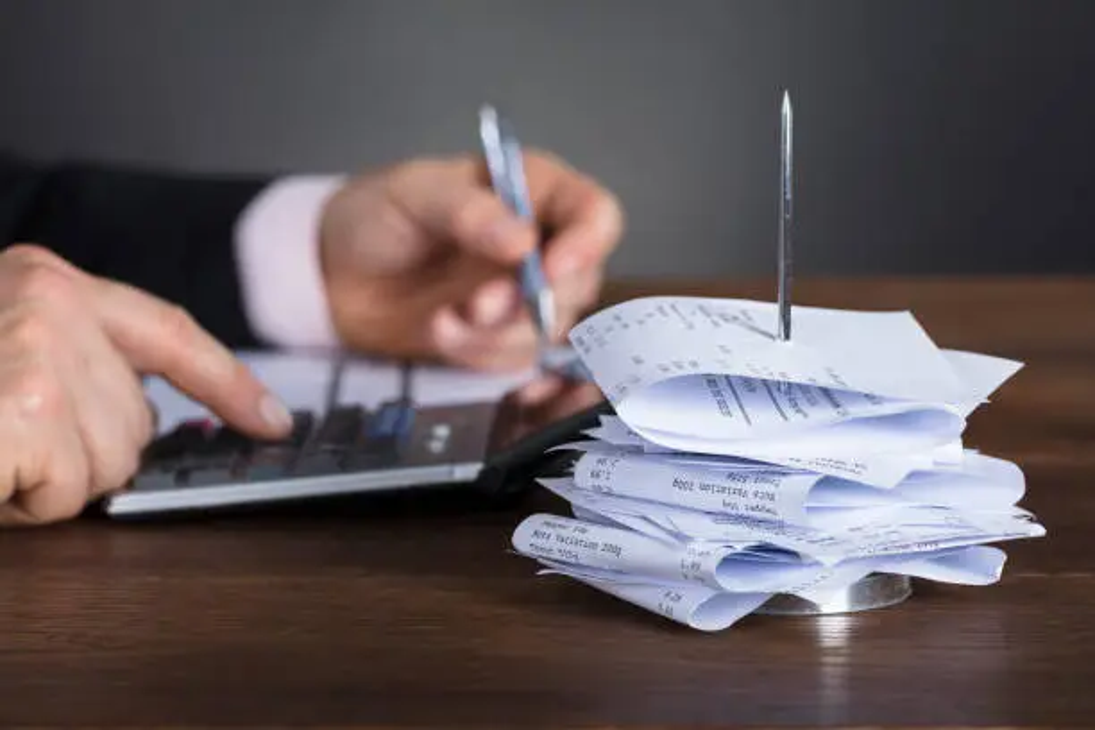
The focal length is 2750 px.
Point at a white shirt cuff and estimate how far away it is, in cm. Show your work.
Position in the image: (287, 263)
Edges: (285, 178), (287, 348)
Apparent size = sqrt((287 - 285)**2 + (348 - 178)**2) = 170 px
Real size ~ 7.2 cm
Distance = focal length * real size / apparent size = 2750 * 7.2 / 170 = 116.5 cm
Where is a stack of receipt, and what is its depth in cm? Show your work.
Position in the image: (773, 458)
Edges: (541, 480), (1013, 466)
Apparent size = sqrt((1013 - 541)**2 + (480 - 466)**2) = 472 px
Real size ~ 11.4 cm
Distance = focal length * real size / apparent size = 2750 * 11.4 / 472 = 66.4 cm
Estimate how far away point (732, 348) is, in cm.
67.0
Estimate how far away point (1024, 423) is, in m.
0.87
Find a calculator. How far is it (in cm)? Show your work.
Position in the image: (356, 453)
Edges: (102, 503), (607, 410)
Apparent size = sqrt((607 - 102)**2 + (503 - 410)**2) = 513 px
Real size ~ 14.7 cm
Distance = focal length * real size / apparent size = 2750 * 14.7 / 513 = 78.8 cm
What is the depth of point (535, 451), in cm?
75.2
